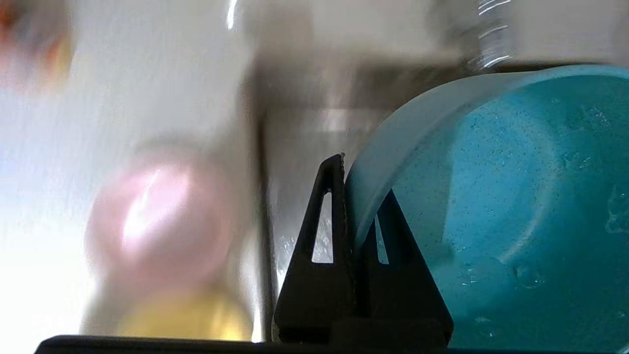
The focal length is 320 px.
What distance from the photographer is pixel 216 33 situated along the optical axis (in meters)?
0.362

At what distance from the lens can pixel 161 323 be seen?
1.008 feet

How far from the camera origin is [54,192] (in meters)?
0.310

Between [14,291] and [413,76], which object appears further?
[413,76]

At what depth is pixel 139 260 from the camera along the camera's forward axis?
31.3 centimetres

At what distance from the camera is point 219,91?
35.3 centimetres

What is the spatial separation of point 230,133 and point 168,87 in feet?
0.276

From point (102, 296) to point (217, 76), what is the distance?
252 mm

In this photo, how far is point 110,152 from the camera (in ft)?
1.066

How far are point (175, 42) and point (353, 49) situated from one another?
0.204m

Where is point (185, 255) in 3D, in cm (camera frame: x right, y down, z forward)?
(-13.1, 7.6, 32.1)

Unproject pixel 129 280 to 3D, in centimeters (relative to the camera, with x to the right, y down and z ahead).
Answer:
(-18.1, 9.8, 30.9)

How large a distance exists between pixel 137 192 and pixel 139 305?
110 millimetres

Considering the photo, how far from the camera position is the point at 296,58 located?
375mm

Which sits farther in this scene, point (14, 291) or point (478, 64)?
point (478, 64)

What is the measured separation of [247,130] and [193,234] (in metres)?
0.123

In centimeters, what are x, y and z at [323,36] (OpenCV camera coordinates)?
(0.9, -17.3, 38.3)

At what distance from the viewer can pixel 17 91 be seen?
1.040 feet

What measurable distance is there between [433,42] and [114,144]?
15.49 inches

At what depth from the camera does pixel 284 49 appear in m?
0.373
